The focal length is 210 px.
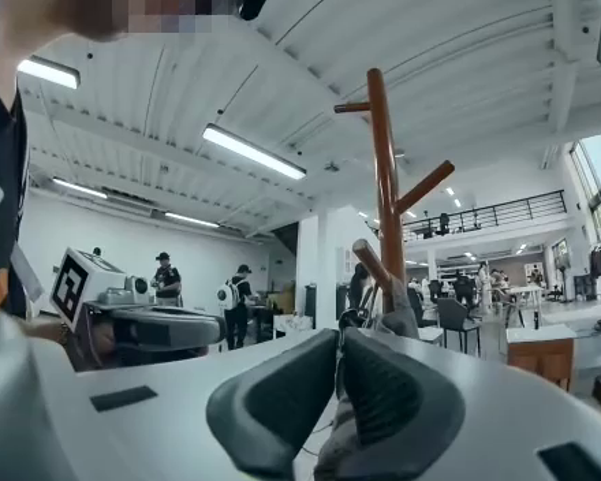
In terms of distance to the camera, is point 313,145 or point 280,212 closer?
point 313,145

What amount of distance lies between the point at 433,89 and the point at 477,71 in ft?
1.327

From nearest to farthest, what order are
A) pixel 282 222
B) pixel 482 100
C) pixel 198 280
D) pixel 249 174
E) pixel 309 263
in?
pixel 482 100 < pixel 249 174 < pixel 309 263 < pixel 282 222 < pixel 198 280

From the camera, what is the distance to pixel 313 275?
3.673 m

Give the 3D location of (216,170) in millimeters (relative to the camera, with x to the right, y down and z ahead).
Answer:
(-1218, -974, 2833)

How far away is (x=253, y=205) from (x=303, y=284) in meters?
1.853

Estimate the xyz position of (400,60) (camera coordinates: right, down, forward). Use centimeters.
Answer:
(68.6, -135.0, 109.2)

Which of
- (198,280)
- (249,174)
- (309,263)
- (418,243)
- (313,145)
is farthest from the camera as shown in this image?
(418,243)

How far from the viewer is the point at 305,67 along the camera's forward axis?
1308 millimetres

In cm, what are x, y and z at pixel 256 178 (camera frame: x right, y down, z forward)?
(-71.1, -95.8, 317.8)

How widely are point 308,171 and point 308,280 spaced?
1888 millimetres

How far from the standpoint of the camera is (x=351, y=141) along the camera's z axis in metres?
2.129

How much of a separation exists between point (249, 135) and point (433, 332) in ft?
9.938

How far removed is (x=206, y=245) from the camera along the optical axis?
16.093 feet

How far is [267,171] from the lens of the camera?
298.1cm

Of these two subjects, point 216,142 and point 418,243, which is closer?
point 216,142

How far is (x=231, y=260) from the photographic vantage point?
5.162m

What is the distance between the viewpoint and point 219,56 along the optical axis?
1238mm

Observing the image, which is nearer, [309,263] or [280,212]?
[309,263]

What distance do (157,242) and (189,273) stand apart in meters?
0.991

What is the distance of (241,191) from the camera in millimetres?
3688

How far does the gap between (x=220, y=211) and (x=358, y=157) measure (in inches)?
126.95

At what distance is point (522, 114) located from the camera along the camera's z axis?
1093mm
